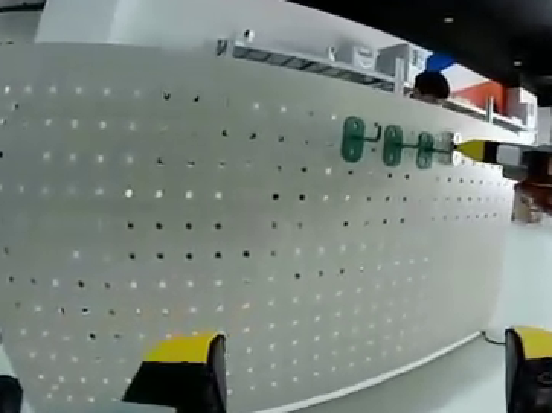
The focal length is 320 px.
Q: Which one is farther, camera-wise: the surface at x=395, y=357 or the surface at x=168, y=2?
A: surface at x=168, y=2
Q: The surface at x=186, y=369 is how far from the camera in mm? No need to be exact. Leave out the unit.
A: 86
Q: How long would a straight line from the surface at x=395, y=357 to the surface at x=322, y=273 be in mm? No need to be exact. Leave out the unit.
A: 190
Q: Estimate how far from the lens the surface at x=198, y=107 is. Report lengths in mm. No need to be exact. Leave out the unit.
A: 252
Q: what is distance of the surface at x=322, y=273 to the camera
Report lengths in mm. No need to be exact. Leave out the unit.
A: 321
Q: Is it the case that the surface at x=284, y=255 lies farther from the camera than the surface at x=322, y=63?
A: no
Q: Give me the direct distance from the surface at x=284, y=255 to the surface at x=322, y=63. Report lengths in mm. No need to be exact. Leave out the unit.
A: 2377
